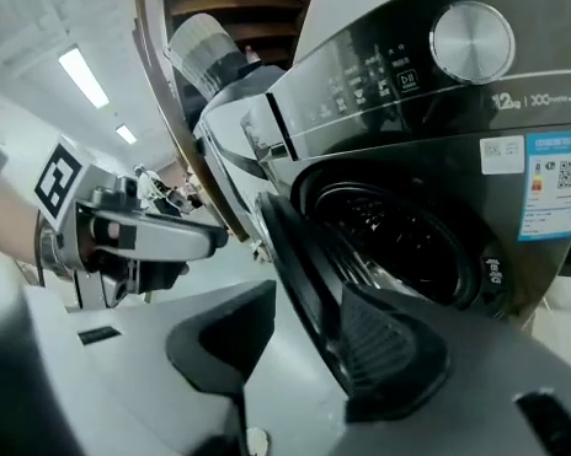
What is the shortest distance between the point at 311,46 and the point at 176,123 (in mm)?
1461

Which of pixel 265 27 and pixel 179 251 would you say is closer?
pixel 179 251

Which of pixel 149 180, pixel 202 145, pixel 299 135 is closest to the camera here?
pixel 299 135

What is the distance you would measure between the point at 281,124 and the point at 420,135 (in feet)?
0.759

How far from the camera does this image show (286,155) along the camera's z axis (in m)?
0.340

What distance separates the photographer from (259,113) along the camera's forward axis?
32.5 cm

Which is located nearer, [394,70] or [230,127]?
[394,70]

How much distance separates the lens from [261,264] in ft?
5.077

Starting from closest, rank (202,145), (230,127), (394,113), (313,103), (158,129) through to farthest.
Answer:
(394,113) < (313,103) < (230,127) < (202,145) < (158,129)

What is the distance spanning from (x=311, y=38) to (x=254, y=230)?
180.3 cm

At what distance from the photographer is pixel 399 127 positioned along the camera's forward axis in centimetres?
14.4

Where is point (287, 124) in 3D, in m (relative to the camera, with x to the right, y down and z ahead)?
(-0.001, -0.170, 0.278)

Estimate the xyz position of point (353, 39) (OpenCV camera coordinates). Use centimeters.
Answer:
(6.1, -18.1, 11.5)

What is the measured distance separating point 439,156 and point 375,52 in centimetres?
11.9

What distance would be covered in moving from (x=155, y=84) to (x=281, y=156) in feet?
5.914

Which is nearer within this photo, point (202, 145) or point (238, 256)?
point (202, 145)

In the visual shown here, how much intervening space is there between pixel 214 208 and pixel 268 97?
171.1 cm

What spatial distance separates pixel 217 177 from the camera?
114.3 centimetres

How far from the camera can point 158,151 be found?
4829 millimetres

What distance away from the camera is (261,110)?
1.010 feet

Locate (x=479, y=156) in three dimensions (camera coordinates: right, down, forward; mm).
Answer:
(167, -55, 101)

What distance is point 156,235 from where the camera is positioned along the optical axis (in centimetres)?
14.4

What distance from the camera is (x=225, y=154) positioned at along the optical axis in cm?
84.4
